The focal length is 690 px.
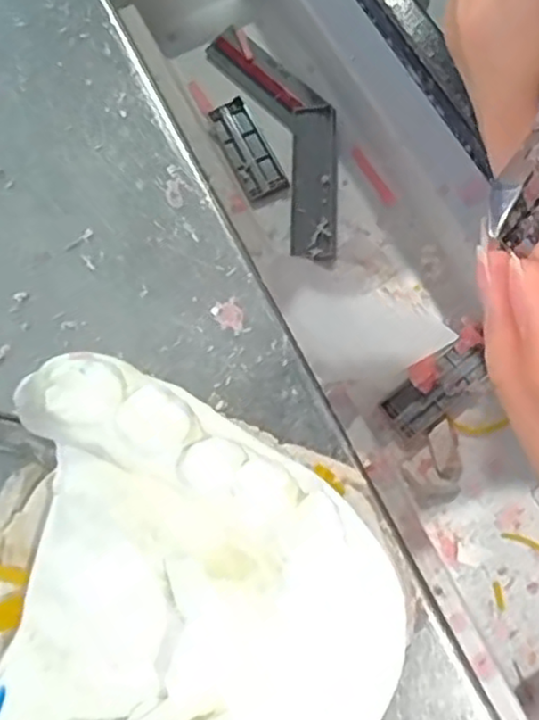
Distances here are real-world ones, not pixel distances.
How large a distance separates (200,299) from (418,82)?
0.224 metres

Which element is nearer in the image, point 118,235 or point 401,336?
point 118,235

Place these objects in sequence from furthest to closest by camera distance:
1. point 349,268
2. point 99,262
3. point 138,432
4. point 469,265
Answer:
point 349,268
point 469,265
point 99,262
point 138,432

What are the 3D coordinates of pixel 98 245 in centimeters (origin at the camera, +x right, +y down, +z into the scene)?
(-3.9, -2.7, 16.3)

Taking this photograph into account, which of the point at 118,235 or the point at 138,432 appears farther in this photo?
the point at 118,235

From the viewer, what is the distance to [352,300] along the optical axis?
1.057 ft

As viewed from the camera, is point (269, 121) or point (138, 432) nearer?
point (138, 432)

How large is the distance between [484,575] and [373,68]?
0.244 m

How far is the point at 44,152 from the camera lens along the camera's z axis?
0.172 m

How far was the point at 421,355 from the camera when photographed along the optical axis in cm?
30.2

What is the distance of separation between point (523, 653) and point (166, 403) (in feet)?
0.773

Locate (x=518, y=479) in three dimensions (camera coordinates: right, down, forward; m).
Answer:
(0.109, 0.051, 0.297)

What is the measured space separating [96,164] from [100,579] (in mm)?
99

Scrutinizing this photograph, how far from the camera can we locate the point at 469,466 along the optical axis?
302 mm

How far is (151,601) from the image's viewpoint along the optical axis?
0.116m

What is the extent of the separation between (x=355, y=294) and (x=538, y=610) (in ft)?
0.508

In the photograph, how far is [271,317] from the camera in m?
0.153

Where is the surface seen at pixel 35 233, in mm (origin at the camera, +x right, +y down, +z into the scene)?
(-54, -30, 166)

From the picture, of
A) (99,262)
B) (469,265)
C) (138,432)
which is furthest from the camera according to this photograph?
(469,265)

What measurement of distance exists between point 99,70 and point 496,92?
102mm

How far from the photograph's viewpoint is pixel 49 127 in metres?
0.174

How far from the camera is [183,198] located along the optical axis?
0.163 metres

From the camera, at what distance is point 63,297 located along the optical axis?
160mm
